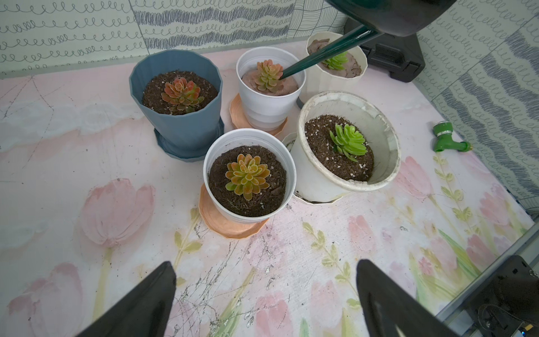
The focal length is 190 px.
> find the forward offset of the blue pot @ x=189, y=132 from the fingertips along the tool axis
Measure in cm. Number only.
24
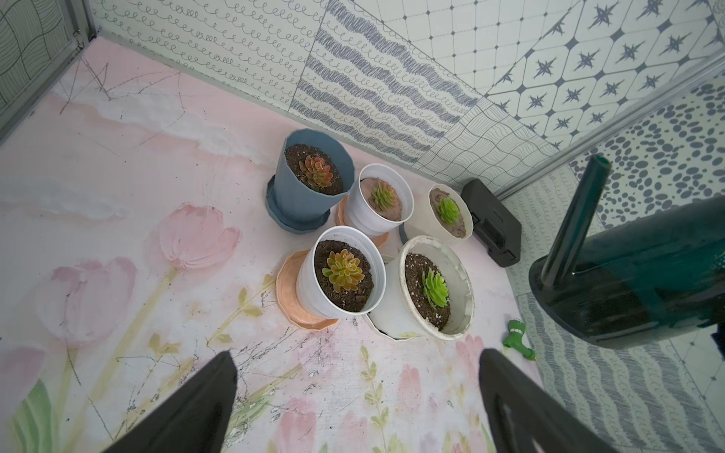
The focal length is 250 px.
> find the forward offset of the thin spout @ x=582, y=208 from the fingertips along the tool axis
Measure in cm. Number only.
12
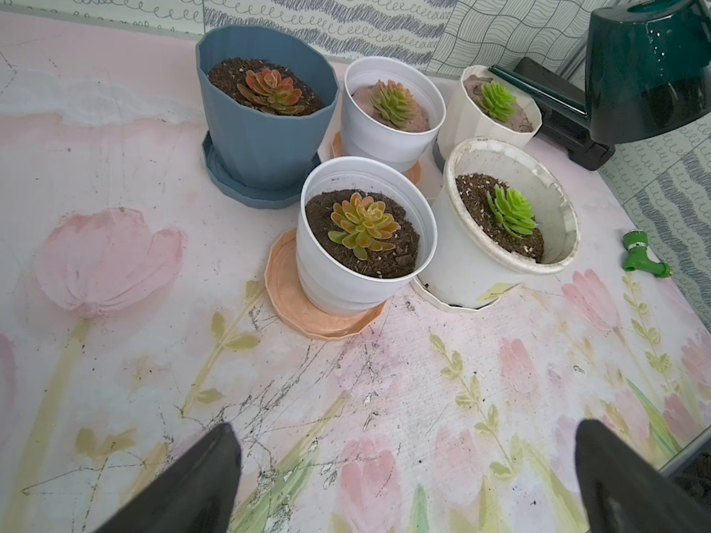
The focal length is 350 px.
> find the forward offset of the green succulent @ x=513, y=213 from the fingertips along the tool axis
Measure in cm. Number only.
30
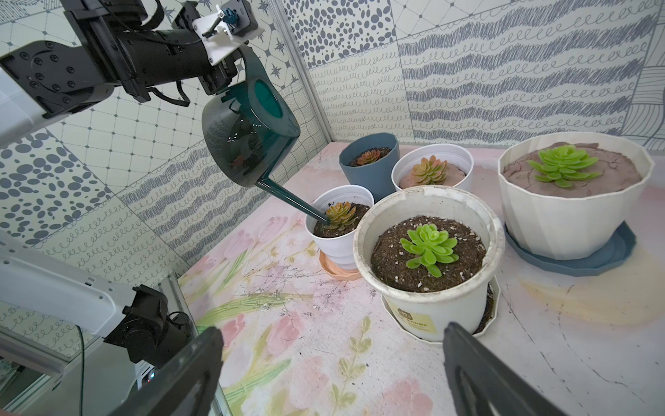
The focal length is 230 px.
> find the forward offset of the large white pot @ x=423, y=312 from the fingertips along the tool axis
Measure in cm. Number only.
12
